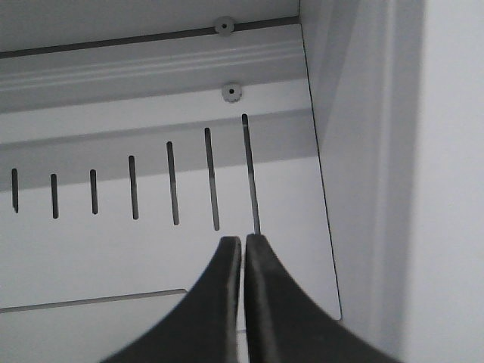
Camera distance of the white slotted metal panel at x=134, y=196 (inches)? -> approximately 35.2 in
